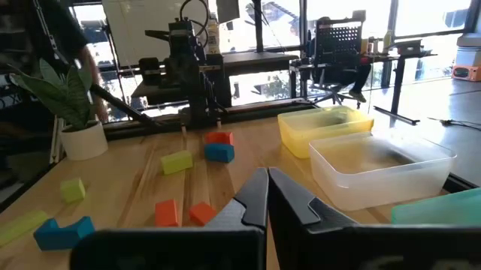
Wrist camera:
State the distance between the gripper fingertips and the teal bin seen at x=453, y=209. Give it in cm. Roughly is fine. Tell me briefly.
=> The teal bin seen at x=453, y=209 lies roughly 28 cm from the fingertips.
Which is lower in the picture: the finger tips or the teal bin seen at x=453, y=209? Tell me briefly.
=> In the picture, the teal bin seen at x=453, y=209 appears lower than the finger tips.
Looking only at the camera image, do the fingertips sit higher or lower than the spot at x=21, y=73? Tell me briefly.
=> The fingertips are lower in the camera image.
